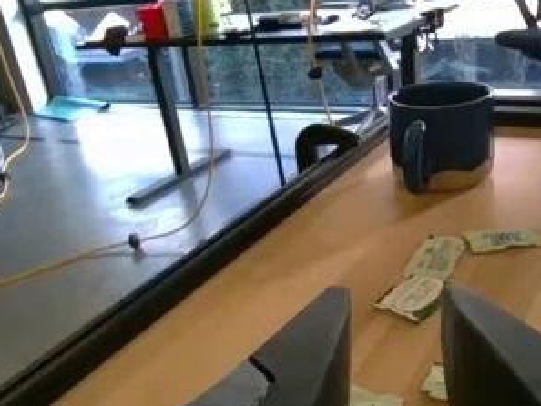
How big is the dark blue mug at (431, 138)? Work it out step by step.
Real size: about 10.1 cm
Endpoints: (390, 138), (492, 138)
Size in pixels = 492 - 390 = 102 px
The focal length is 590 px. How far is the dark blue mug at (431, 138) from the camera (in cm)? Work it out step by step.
Distance from the camera = focal length * real size / size in pixels = 590 * 10.1 / 102 = 58.4 cm
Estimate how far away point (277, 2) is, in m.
3.54
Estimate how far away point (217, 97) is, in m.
3.98
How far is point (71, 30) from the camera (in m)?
4.38
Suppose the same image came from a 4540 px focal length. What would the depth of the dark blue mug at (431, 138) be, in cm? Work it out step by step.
Distance from the camera = focal length * real size / size in pixels = 4540 * 10.1 / 102 = 449.5 cm
